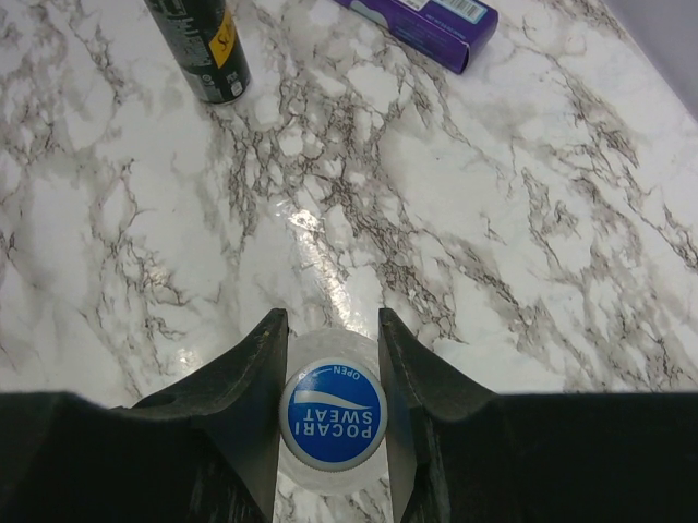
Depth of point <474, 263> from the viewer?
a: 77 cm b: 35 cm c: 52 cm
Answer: b: 35 cm
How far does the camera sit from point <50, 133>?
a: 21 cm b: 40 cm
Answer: b: 40 cm
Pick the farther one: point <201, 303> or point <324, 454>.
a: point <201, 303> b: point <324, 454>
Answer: a: point <201, 303>
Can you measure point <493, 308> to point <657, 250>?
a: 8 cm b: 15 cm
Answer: b: 15 cm
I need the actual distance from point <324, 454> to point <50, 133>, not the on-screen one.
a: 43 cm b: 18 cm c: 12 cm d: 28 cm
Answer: a: 43 cm
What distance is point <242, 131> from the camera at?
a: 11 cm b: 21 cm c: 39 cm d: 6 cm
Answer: c: 39 cm
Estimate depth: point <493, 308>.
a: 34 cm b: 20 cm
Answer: a: 34 cm
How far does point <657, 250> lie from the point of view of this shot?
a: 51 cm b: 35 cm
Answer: b: 35 cm
